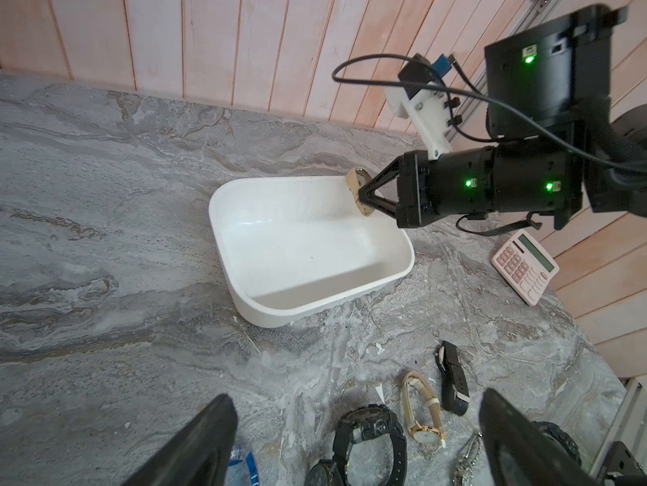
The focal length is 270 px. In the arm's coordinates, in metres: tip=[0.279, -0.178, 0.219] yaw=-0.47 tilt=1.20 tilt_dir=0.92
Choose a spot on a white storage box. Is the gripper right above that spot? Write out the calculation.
White storage box: pixel (306, 255)
Where the gripper would land: (260, 456)
Gap right in the picture: about 0.013 m
Gap up in the picture: about 0.205 m
Picture right, in the arm's axes = (cos(yaw), sin(yaw)) = (cos(-0.47), sin(-0.47)) = (0.892, -0.453)
Picture up, in the arm's axes = (-sin(yaw), cos(yaw)) = (0.453, 0.892)
Move = gap right * picture right + gap up * picture up = 0.013 * (0.892, -0.453) + 0.205 * (0.453, 0.892) = (0.104, 0.177) m
Goal = tip + move = (0.279, -0.178) + (0.104, 0.177) = (0.383, -0.001) m
Length of the move = sqrt(0.104^2 + 0.177^2) = 0.205 m
Lined up (within 0.02 m)? 0.205 >= 0.02, so no
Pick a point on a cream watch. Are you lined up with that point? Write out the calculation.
Cream watch: pixel (427, 434)
Where the gripper would land: (260, 456)
Gap right in the picture: about 0.177 m
Gap up in the picture: about 0.023 m
Picture right, in the arm's axes = (cos(yaw), sin(yaw)) = (cos(-0.47), sin(-0.47)) = (0.892, -0.453)
Picture up, in the arm's axes = (-sin(yaw), cos(yaw)) = (0.453, 0.892)
Move = gap right * picture right + gap up * picture up = 0.177 * (0.892, -0.453) + 0.023 * (0.453, 0.892) = (0.168, -0.060) m
Goal = tip + move = (0.279, -0.178) + (0.168, -0.060) = (0.447, -0.238) m
Length of the move = sqrt(0.168^2 + (-0.060)^2) = 0.178 m
Lined up (within 0.02 m)? 0.178 >= 0.02, so no
